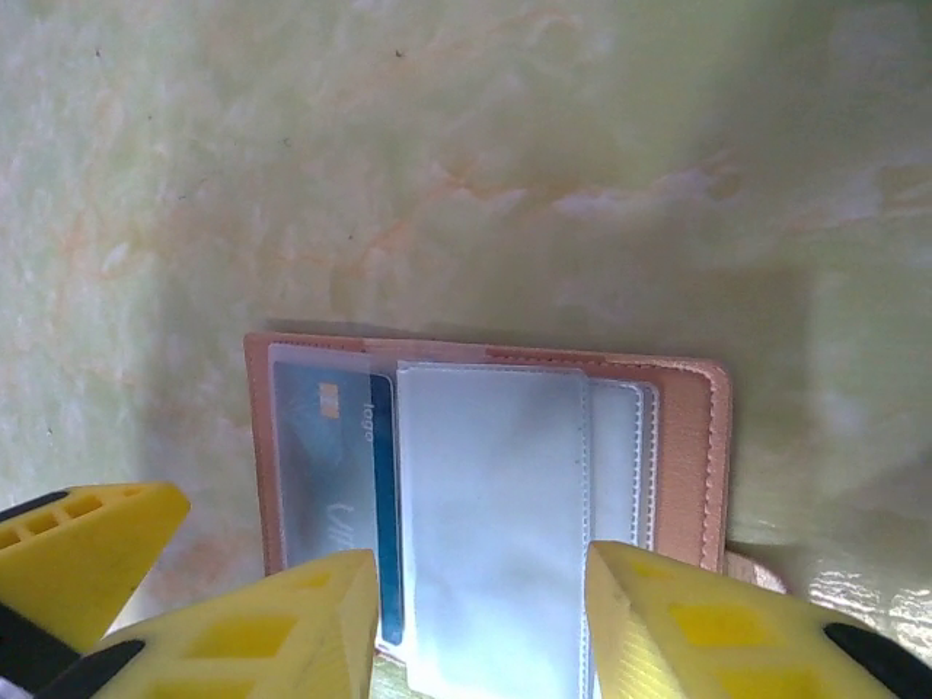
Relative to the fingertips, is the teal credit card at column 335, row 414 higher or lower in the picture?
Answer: higher
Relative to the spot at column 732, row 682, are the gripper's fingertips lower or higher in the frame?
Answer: higher
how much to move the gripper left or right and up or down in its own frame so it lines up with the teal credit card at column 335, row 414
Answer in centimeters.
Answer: left by 4.4 centimeters; down by 2.1 centimeters
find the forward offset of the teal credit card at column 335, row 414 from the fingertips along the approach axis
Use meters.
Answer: about 0.085 meters
